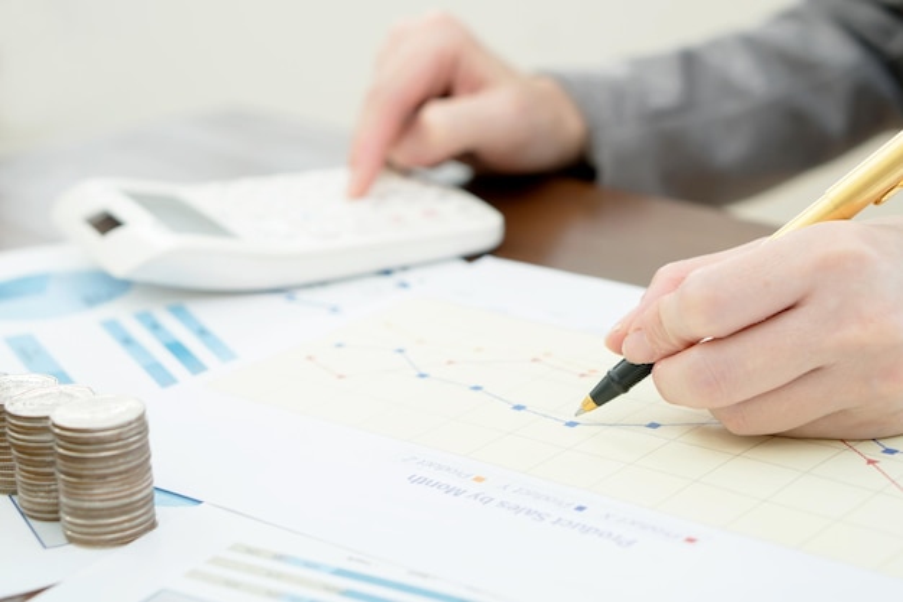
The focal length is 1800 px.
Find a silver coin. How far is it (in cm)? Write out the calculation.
Location: (98, 413)
Endpoints: (51, 419), (143, 407)
Size in the image = √((143 - 51)² + (419 - 407)²) = 93 px
Actual size ≈ 2.4 cm
Distance = focal length × actual size / size in the image = 1800 × 2.4 / 93 = 46.5 cm
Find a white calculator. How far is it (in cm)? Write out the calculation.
Location: (273, 228)
Endpoints: (61, 228), (502, 224)
Size in the image = √((502 - 61)² + (228 - 224)²) = 441 px
Actual size ≈ 16.3 cm
Distance = focal length × actual size / size in the image = 1800 × 16.3 / 441 = 66.5 cm
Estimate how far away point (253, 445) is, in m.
0.525
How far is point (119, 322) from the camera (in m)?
0.619
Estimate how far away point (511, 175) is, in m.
0.782
